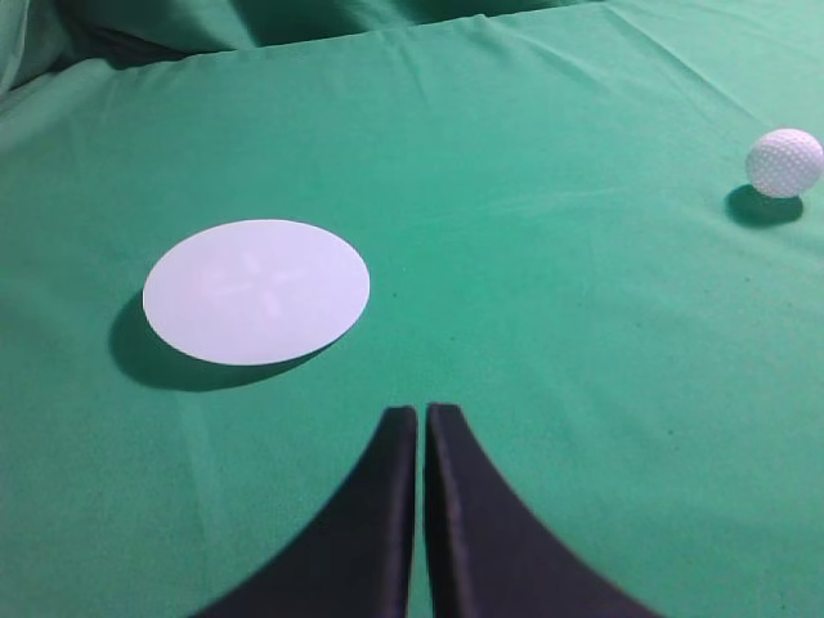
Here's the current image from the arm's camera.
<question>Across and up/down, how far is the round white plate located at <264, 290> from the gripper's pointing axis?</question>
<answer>0.083 m to the left and 0.051 m down</answer>
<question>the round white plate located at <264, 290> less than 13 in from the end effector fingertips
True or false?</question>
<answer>True</answer>
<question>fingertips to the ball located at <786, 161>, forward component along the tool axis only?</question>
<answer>0.261 m</answer>
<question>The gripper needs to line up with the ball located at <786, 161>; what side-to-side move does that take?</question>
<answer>0.206 m to the right</answer>
